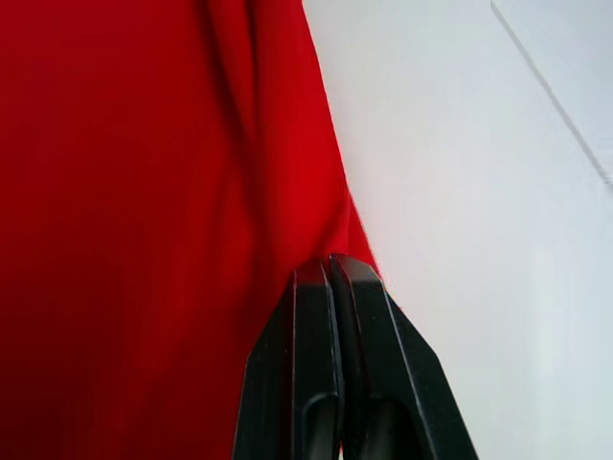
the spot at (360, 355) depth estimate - 0.061 m
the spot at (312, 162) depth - 0.109 m
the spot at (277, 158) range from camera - 0.108 m
